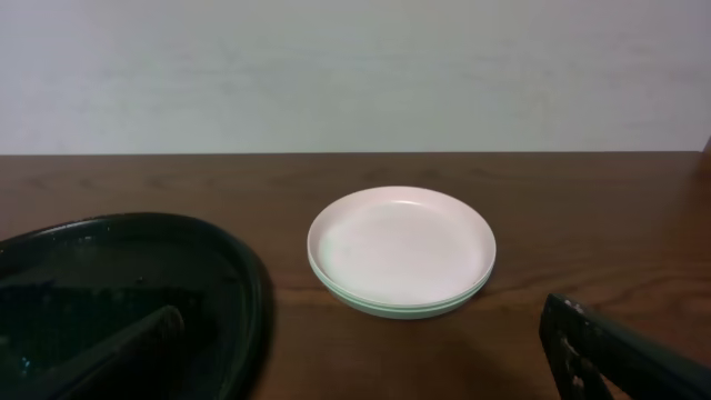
To grab the white plate at (403, 243), do I steer left or right?
Right
The white plate at (403, 243): still ahead of the fingertips after they advance 10 centimeters in the direction they face? (yes/no)
Yes
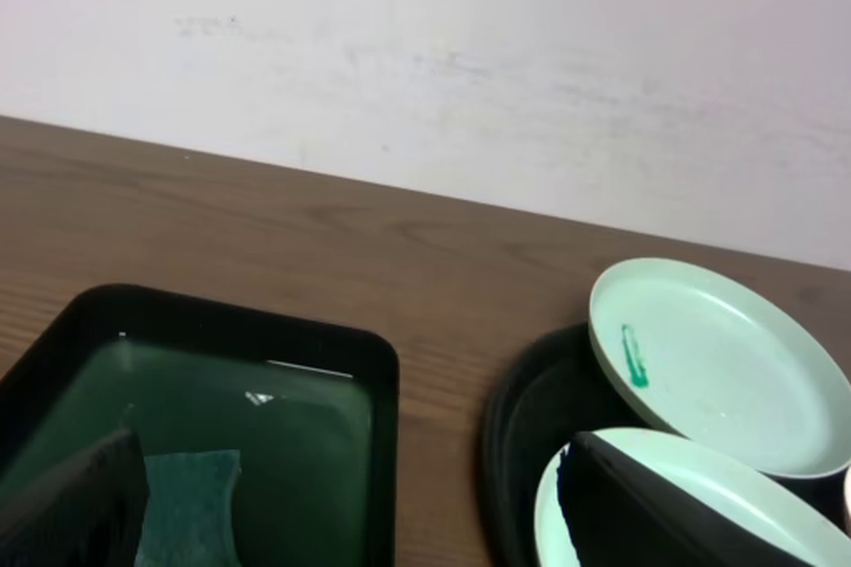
To grab the white plate at (704, 473), do I steer left or right?
Right
The small tray at (554, 400): still ahead of the fingertips after they advance 10 centimeters in the direction they face? (yes/no)
Yes
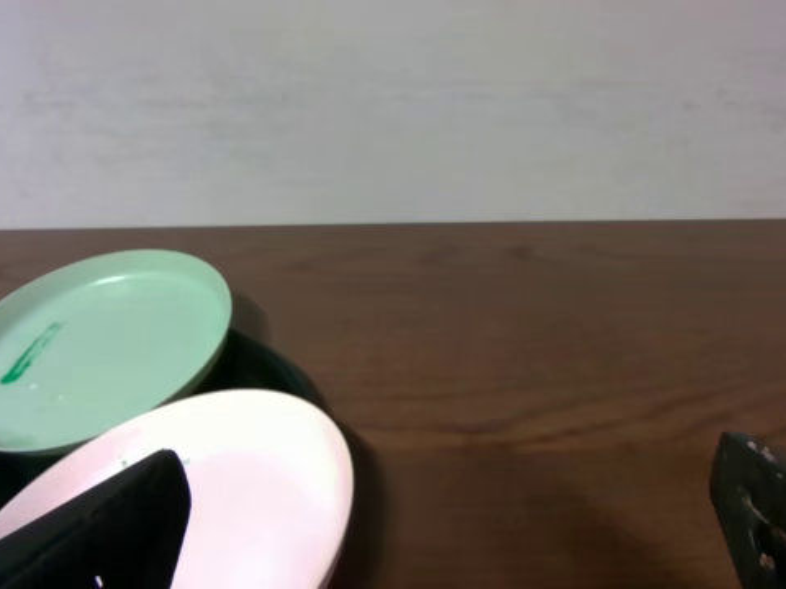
To grab the pale mint plate at (99, 342), do I steer left or right?
Left
The pale mint plate at (99, 342): still ahead of the fingertips after they advance 17 centimeters in the direction they face? (yes/no)
Yes
